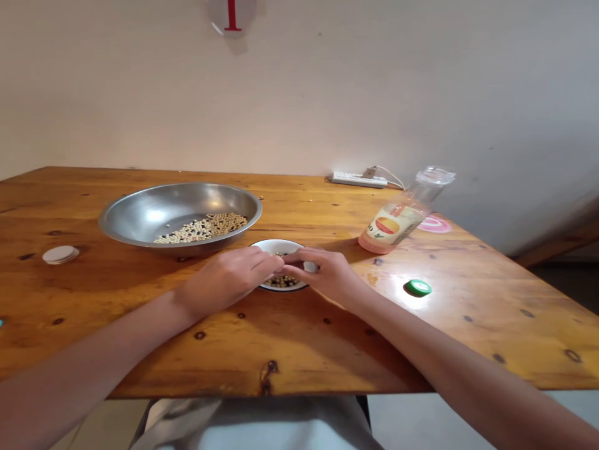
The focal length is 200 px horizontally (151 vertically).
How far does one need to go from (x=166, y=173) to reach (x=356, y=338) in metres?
0.708

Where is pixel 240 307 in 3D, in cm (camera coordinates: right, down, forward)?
(-7.8, 14.5, 24.8)

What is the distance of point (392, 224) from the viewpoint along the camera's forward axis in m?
0.347

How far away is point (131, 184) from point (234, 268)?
541mm

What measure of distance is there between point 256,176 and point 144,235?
17.68 inches

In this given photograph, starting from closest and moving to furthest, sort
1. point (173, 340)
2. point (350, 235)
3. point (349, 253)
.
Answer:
1. point (173, 340)
2. point (349, 253)
3. point (350, 235)

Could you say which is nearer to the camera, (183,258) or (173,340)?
(173,340)

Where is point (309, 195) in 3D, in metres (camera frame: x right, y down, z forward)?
(0.022, -0.113, 0.575)

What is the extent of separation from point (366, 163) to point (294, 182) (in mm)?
277

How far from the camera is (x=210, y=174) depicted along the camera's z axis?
0.609 meters

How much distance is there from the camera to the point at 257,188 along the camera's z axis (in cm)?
57.1

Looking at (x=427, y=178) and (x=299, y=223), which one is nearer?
(x=427, y=178)

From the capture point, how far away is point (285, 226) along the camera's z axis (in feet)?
1.384

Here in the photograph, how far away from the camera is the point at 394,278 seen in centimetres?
34.7

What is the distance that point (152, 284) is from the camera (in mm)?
242

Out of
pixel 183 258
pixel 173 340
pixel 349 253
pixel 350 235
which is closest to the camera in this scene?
pixel 173 340

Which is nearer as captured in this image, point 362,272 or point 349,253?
point 362,272

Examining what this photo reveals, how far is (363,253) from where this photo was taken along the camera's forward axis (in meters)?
0.396

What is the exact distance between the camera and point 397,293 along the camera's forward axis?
1.059 ft

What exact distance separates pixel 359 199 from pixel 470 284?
0.330 m

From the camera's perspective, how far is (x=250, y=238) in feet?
1.199

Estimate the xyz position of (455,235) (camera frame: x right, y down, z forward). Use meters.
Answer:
(0.337, 0.029, 0.511)

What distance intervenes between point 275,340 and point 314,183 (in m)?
0.577
